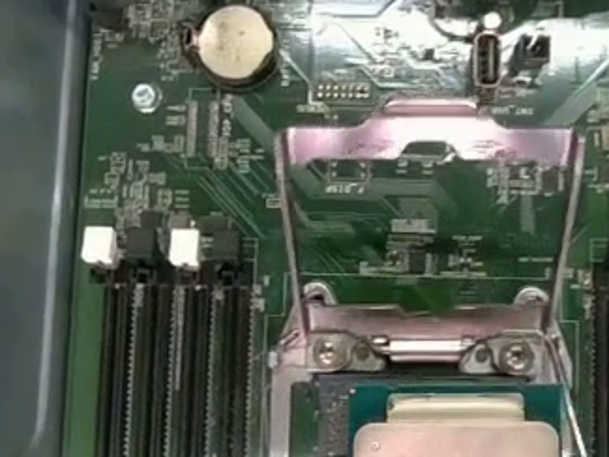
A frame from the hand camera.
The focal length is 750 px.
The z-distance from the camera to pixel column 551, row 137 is 186mm.
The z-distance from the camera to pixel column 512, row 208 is 189mm.
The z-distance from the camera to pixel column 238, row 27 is 195mm.
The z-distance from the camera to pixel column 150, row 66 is 203mm.
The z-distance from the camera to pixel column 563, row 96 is 189mm.
